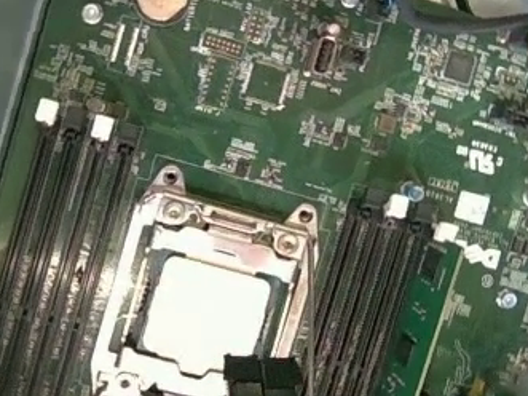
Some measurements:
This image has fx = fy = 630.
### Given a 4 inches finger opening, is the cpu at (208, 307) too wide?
no

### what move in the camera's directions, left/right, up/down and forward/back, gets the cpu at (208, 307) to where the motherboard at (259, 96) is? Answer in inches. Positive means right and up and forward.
0.8, 3.3, 0.2

